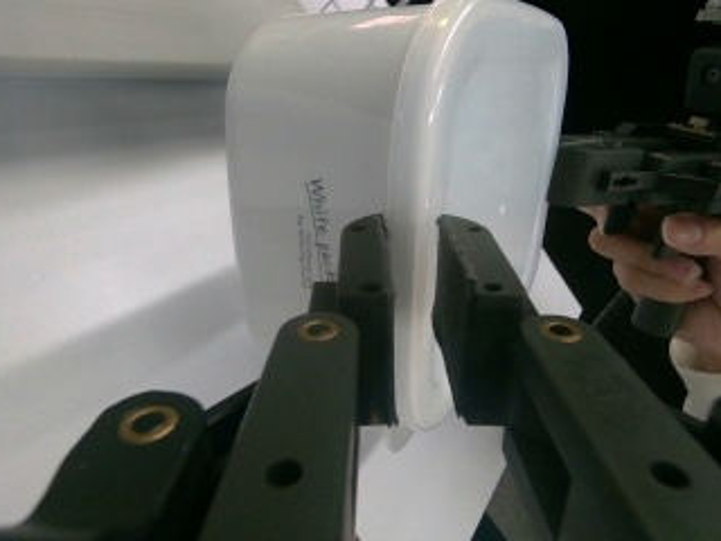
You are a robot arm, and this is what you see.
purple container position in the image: can't see any purple container
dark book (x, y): dark book not visible
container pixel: (352, 158)
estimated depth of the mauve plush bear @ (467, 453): mauve plush bear not visible
